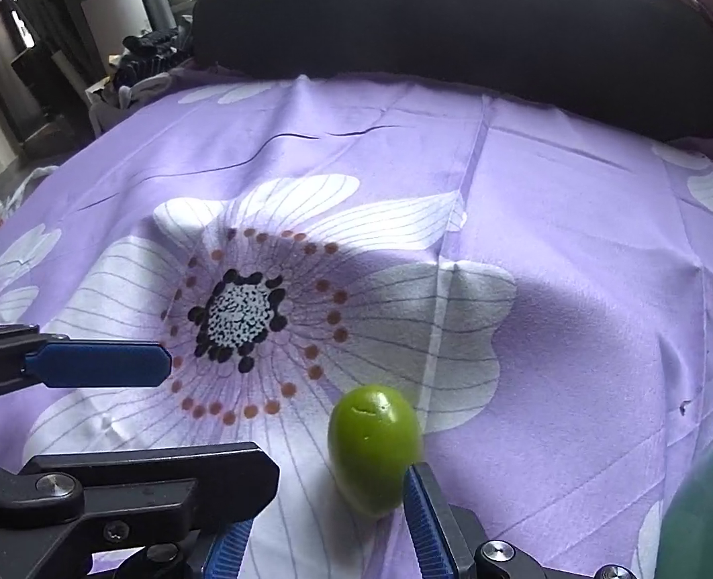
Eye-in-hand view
1. please estimate depth for the surface at (332,418)
Roughly is fine. Say it as you would aloud.
five inches
2. depth of the surface at (274,66) relative to the surface at (471,424), how much more
Roughly is fine. Say it as you would aloud.
fifteen inches
3. Of the surface at (230,108) and the surface at (242,505), is the latter farther from the camera? Reply YES or NO.
NO
4. The surface at (536,159) is how far from the camera? Roughly is fine. Say it as you would aloud.
eleven inches
